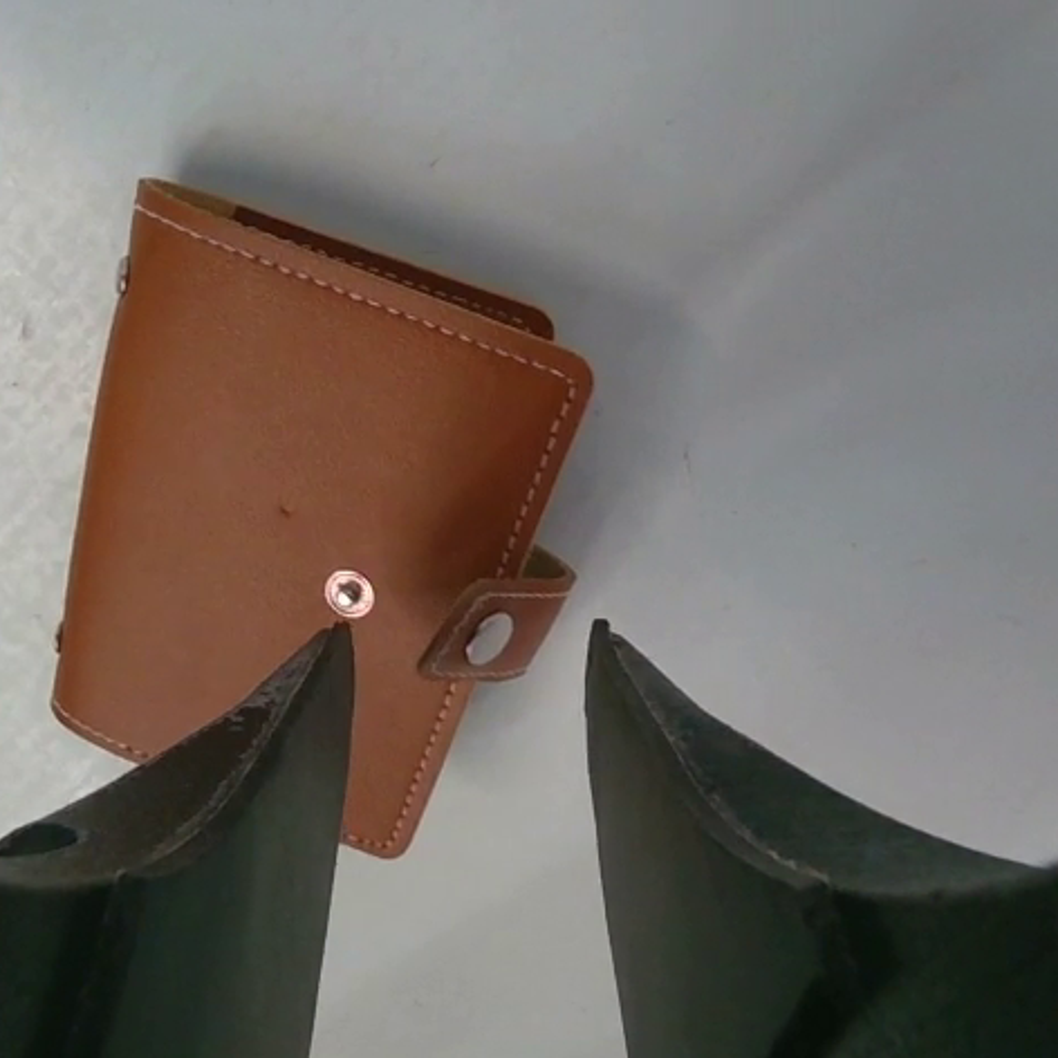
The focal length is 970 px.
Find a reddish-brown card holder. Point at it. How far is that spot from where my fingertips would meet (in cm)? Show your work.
Where the fingertips would meet: at (466, 648), depth ≈ 14.9 cm
Reddish-brown card holder: at (281, 483), depth ≈ 16.2 cm
Forward = object depth - fingertip depth = 16.2 - 14.9 = 1.3 cm
Right of the fingertips ≈ -3.1 cm
Down from the fingertips ≈ -2.6 cm
Straight-line distance = sqrt(forward^2 + right^2 + down^2) = sqrt(1.3^2 + (-3.1)^2 + (-2.6)^2) = 4.2 cm
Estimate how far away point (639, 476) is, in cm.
17.8
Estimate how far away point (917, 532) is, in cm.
17.9
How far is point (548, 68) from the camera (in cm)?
15.1
